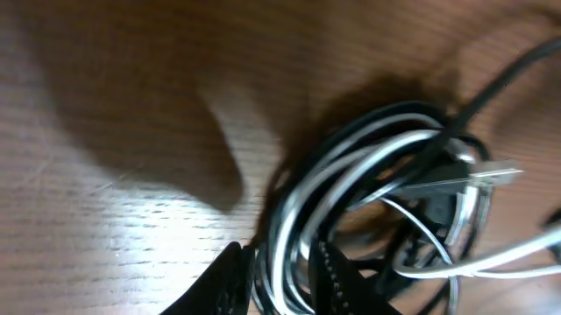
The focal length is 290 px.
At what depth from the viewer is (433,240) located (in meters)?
0.116

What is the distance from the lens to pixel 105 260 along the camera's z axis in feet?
0.320

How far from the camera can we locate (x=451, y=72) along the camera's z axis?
109 mm

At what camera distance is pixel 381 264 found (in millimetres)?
124

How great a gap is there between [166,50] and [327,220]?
0.071 m

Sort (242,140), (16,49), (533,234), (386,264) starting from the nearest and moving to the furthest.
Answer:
(16,49), (242,140), (386,264), (533,234)

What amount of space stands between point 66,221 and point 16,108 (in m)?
0.036

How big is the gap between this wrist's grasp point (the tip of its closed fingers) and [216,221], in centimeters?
2.7

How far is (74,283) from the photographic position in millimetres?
98

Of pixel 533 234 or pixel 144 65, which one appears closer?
pixel 144 65

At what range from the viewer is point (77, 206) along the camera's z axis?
8.5 centimetres

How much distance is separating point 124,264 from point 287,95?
8.3 centimetres

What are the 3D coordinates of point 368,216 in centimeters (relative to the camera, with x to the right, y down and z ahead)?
(3.9, 2.6, 12.8)

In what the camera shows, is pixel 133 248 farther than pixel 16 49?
Yes

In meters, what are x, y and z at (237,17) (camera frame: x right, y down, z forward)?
(-0.012, -0.037, 0.074)

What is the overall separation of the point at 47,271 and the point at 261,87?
92 mm

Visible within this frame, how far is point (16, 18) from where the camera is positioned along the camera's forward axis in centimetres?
6.0

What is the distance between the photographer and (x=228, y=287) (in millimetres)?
71

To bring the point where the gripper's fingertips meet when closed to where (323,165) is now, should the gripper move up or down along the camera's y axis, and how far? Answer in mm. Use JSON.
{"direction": "up", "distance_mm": 31}

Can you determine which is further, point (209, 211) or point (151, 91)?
point (209, 211)

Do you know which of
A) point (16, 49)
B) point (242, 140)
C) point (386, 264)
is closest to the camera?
point (16, 49)

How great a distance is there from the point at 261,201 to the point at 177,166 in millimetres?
34

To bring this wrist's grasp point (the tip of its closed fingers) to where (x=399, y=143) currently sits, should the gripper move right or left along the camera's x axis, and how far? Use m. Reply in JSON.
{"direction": "right", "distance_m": 0.040}

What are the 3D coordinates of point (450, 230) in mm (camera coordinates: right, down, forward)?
(71, 31, 120)

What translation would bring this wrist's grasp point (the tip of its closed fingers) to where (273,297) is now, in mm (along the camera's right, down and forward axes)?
(-3, 21, 16)

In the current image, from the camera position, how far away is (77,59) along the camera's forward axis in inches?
2.65

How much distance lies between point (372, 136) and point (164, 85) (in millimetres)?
68
